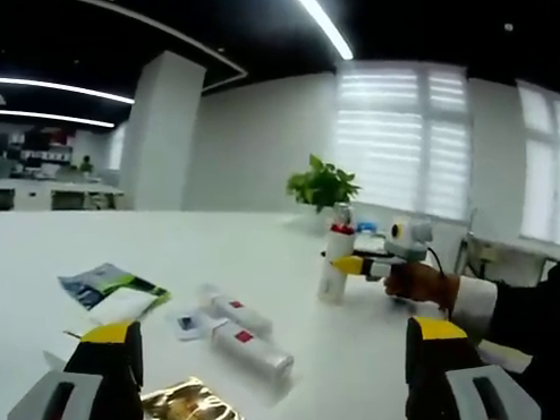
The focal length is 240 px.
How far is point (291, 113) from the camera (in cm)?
289.9
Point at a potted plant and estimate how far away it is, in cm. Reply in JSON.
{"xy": [324, 185], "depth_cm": 111.3}
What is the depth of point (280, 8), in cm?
181.2
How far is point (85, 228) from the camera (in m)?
0.555
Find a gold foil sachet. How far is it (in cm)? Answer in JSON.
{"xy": [209, 417], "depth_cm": 12.9}
